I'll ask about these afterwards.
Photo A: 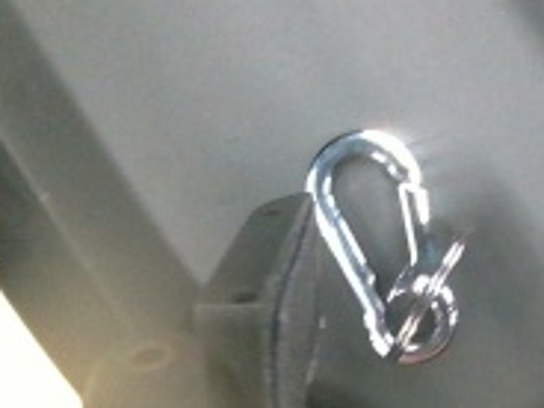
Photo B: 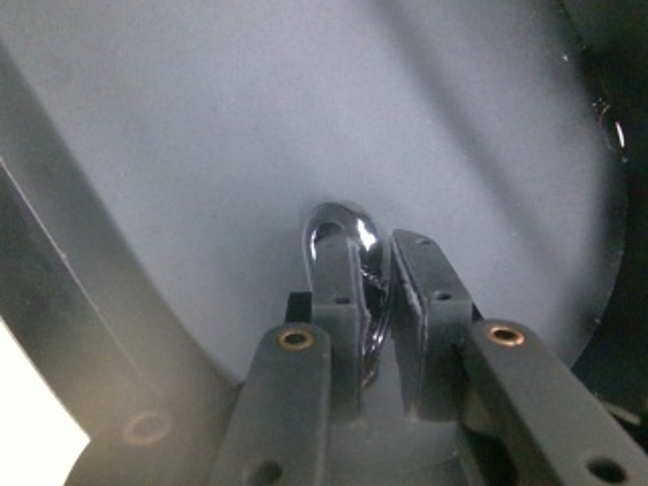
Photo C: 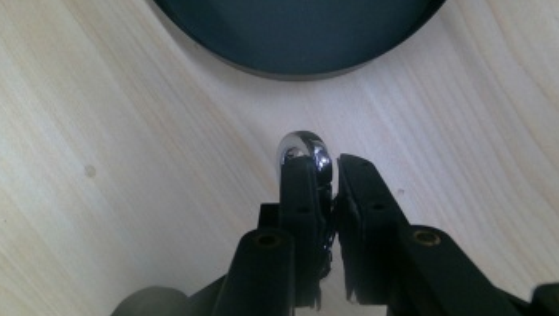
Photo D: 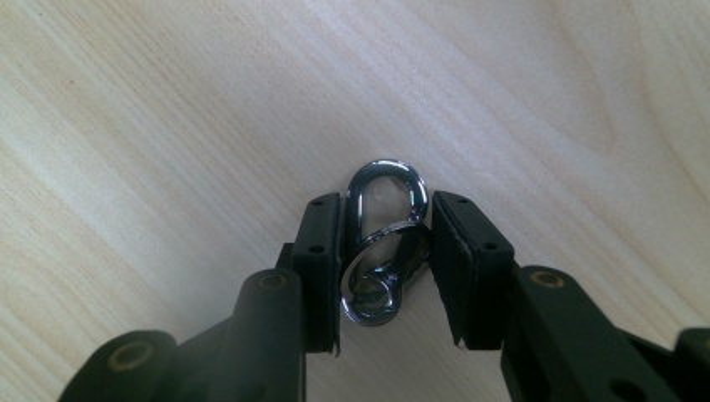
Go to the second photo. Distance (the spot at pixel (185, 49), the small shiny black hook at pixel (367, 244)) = 2.8 in
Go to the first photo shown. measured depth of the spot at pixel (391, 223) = 5.4 in
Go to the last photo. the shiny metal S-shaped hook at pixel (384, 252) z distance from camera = 3.8 in
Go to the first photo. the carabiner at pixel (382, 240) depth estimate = 5.4 in
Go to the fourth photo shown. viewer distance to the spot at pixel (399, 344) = 4.6 in
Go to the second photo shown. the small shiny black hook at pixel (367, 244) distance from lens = 3.9 in
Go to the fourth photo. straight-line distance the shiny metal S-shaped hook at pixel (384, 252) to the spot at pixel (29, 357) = 4.8 in
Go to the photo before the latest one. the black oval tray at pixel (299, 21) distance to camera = 6.8 in
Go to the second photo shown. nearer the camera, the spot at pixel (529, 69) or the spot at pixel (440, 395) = the spot at pixel (440, 395)
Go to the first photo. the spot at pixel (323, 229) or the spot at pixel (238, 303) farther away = the spot at pixel (323, 229)
